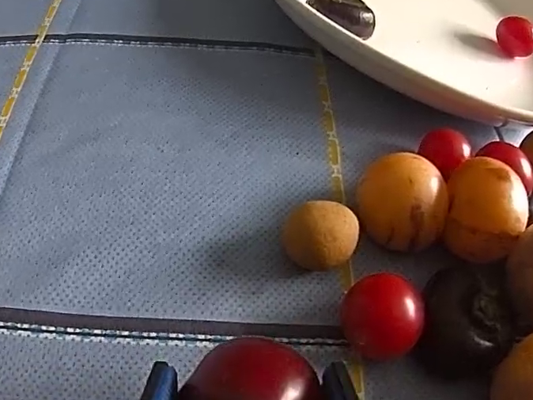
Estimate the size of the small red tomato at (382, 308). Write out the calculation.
Physical size ≈ 3.0 cm
Endpoints: (382, 272), (382, 359)
Size in pixels = 359 − 272 = 87 px
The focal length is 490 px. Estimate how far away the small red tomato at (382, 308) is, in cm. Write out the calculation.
Distance = focal length × physical size ÷ size in pixels = 490 × 3.0 ÷ 87 = 16.9 cm
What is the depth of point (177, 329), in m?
0.17
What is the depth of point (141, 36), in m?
0.25
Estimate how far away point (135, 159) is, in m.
0.20
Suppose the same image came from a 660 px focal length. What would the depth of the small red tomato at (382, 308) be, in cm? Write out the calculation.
Distance = focal length × physical size ÷ size in pixels = 660 × 3.0 ÷ 87 = 22.8 cm
